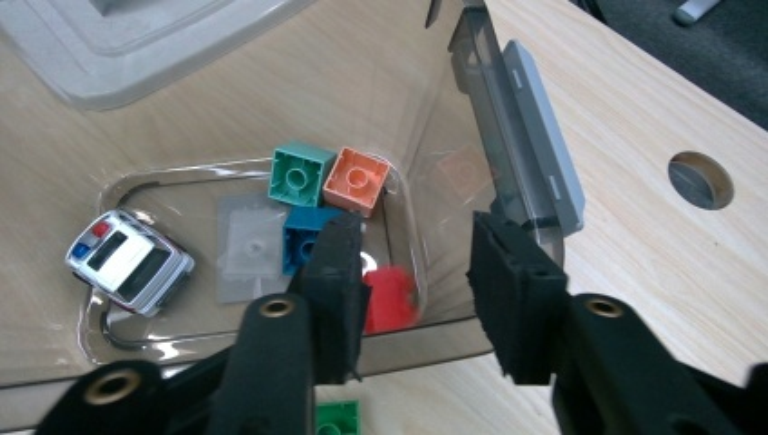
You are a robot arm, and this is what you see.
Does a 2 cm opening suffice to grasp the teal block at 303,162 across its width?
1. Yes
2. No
2.
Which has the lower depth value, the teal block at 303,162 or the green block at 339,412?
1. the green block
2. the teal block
1.
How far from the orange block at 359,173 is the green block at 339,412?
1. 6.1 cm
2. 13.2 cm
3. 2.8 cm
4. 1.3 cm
2.
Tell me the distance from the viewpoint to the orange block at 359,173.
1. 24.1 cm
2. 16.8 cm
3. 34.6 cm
1.
